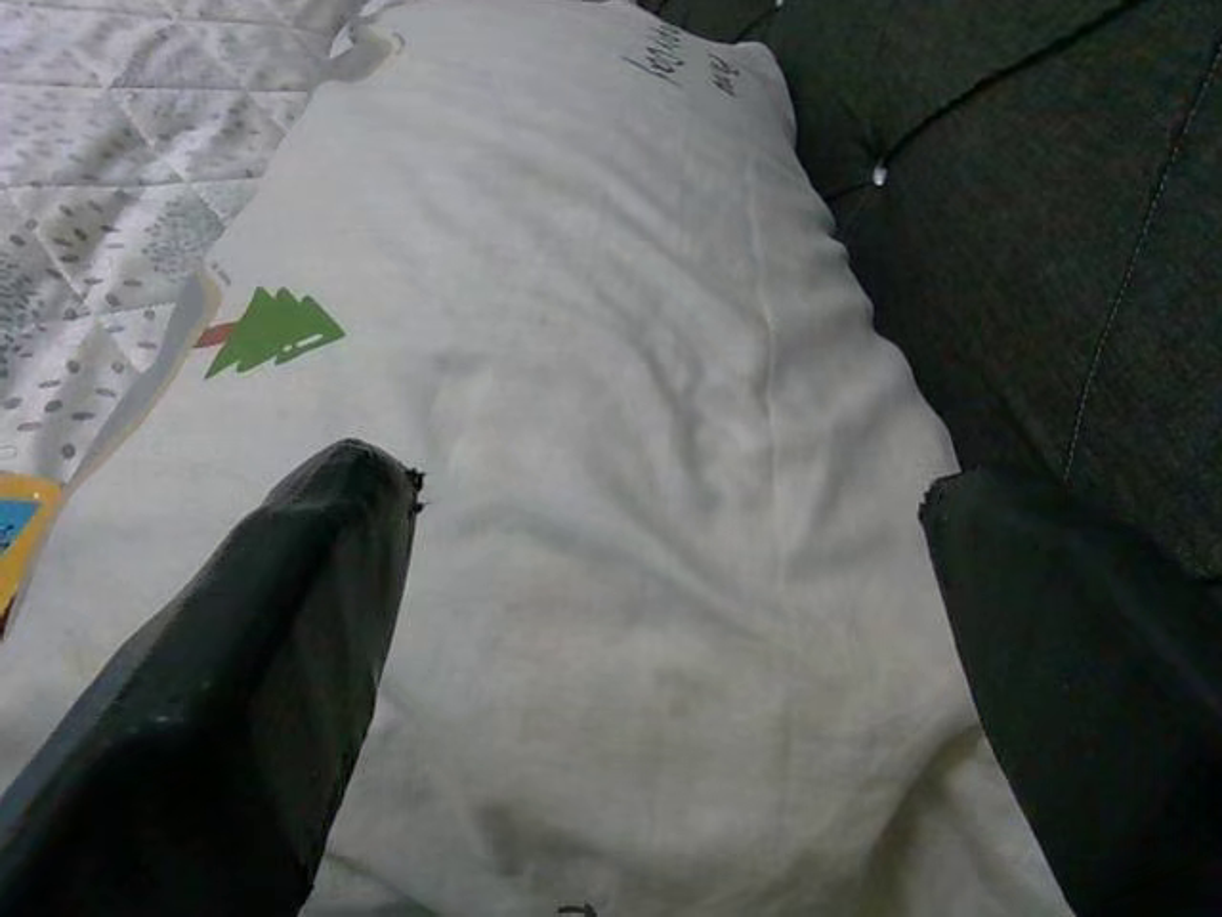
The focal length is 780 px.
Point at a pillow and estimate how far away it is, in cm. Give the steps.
Pixel: (531, 258)
Opposite edges: (208, 272), (960, 740)
Size in pixels = sqrt((960 - 208)^2 + (740 - 272)^2) = 886 px
Real size: about 30.4 cm
Distance from the camera = focal length * real size / size in pixels = 780 * 30.4 / 886 = 26.8 cm
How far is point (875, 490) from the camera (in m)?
0.254
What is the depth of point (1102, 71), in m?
0.316
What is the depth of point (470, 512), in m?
0.210
